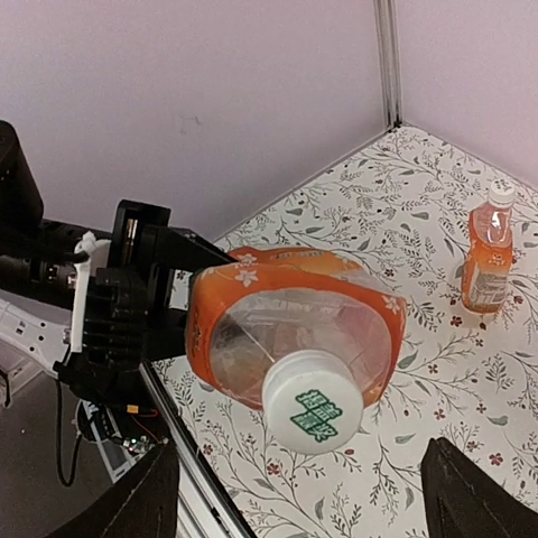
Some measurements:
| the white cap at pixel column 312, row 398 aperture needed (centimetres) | 3 |
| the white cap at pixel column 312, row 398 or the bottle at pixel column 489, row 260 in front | white cap |
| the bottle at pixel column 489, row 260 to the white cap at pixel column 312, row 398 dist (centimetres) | 36 |
